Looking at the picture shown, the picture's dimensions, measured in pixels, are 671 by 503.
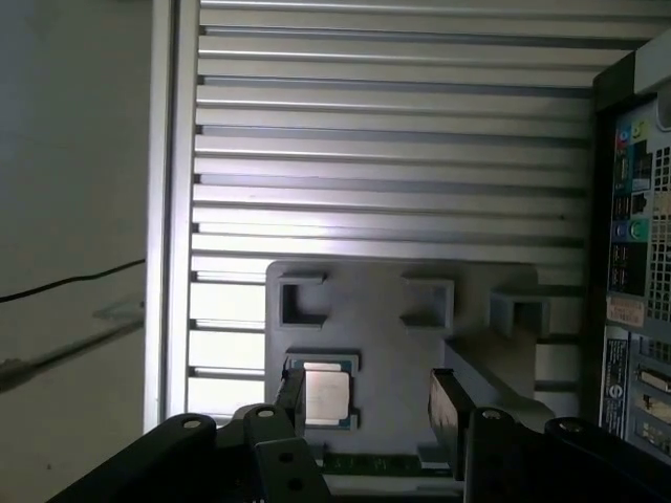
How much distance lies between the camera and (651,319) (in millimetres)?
269

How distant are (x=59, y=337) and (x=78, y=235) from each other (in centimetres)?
30.8

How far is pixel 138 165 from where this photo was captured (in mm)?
1172

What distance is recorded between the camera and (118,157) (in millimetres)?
1173

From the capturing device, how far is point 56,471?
4.023 ft

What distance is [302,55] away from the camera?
330mm

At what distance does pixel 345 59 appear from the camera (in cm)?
33.0

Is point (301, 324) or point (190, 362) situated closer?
point (301, 324)

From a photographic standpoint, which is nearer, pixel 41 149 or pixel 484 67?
pixel 484 67

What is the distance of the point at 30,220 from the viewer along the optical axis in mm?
1187

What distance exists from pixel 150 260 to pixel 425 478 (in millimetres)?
276

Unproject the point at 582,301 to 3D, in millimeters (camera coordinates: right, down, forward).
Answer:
(199, 36, 333)

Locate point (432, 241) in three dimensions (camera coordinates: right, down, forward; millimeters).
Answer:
(77, -12, 334)

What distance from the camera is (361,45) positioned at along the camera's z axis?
1.081 feet

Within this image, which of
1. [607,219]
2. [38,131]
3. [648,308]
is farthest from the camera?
[38,131]

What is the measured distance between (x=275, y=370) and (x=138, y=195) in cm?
102.2

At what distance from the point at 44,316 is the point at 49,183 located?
1.274 feet

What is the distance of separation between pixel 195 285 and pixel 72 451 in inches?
48.80

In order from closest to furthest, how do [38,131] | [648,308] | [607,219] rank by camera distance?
[648,308] → [607,219] → [38,131]

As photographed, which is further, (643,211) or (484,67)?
(484,67)

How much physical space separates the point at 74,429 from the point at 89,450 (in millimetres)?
76

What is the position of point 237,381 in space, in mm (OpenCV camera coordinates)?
(-82, 104, 341)

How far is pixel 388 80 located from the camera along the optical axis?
1.083 ft
